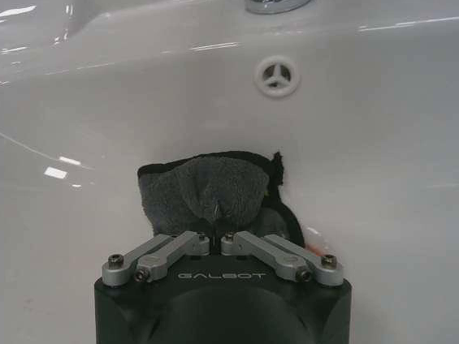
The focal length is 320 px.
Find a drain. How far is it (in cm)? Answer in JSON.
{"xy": [277, 77], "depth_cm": 21.4}
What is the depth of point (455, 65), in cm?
18.2
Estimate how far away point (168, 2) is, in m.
0.287
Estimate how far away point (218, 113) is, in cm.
23.6
